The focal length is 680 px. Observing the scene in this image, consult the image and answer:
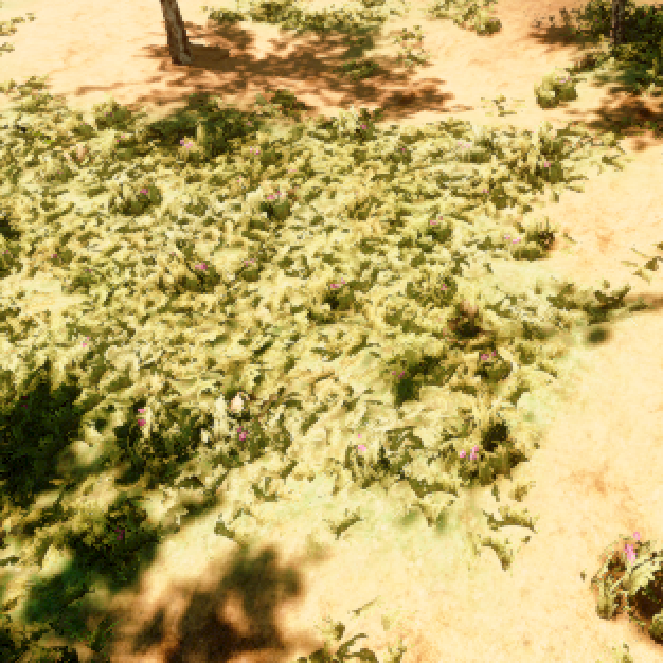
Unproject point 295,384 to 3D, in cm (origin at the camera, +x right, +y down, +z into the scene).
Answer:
(-32, 47, 690)

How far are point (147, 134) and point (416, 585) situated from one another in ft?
28.9

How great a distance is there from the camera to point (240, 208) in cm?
951

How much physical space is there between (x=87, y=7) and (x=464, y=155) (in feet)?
38.8

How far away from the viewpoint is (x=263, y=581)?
554cm

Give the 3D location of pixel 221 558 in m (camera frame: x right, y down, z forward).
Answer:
(-0.81, 1.69, 5.73)

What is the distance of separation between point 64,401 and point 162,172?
15.5 feet

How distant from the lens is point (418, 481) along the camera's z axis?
18.8 ft

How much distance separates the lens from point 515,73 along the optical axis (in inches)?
463

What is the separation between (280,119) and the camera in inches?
462

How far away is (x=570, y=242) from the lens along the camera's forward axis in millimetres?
7787

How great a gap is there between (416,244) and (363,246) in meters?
0.67

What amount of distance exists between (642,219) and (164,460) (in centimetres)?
598

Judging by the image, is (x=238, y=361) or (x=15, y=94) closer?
(x=238, y=361)

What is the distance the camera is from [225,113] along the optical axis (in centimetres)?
1203

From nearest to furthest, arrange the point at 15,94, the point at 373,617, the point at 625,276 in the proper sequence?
the point at 373,617 < the point at 625,276 < the point at 15,94

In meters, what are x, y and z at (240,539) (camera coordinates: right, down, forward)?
(-0.67, 1.57, 5.79)

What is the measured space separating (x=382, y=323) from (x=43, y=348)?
3.58 meters

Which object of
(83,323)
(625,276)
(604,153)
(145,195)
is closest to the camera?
(625,276)

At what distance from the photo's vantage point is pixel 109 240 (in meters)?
9.51

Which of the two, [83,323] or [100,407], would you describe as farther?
[83,323]

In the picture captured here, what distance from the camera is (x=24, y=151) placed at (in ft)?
36.6

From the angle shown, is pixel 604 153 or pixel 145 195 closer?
pixel 604 153
